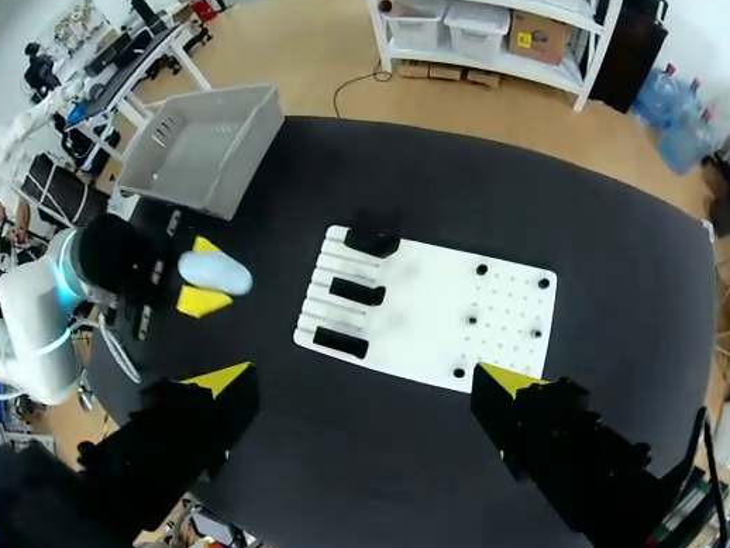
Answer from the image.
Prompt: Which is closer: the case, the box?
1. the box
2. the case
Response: 2.

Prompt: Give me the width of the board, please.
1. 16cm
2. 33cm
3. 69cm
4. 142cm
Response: 1.

